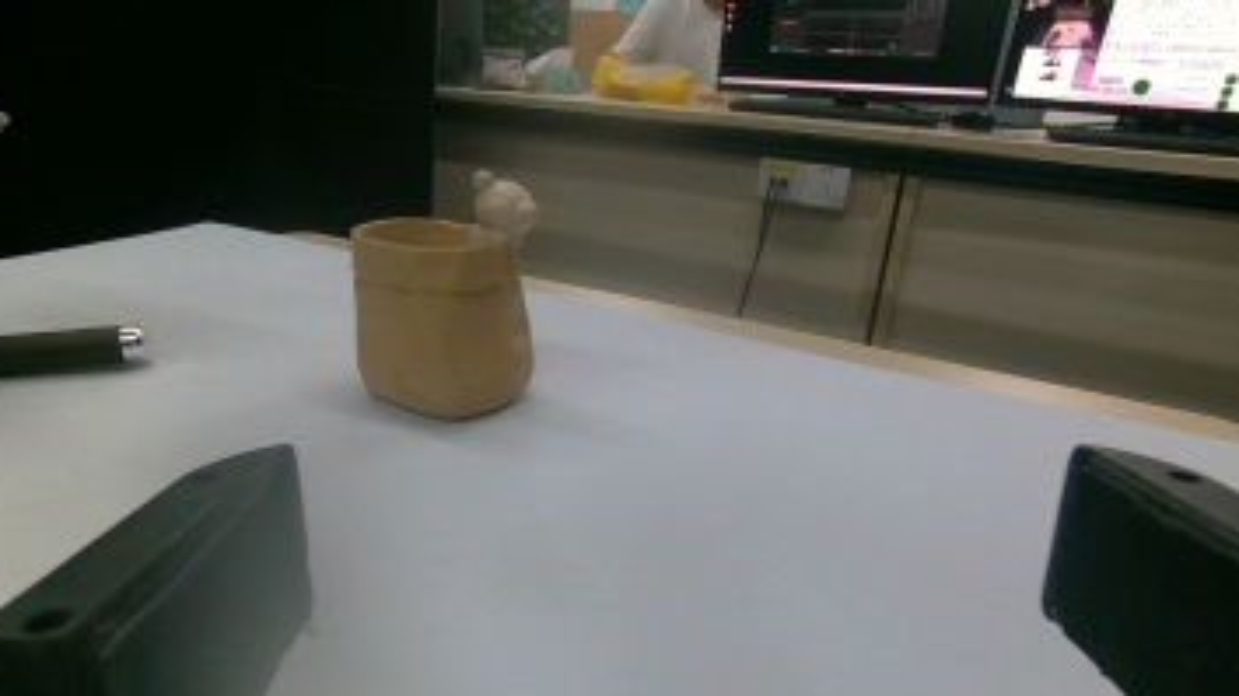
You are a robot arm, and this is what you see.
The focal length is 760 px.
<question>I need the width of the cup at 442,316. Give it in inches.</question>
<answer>about 3.0 inches</answer>
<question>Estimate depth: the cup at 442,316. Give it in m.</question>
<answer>about 0.327 metres</answer>
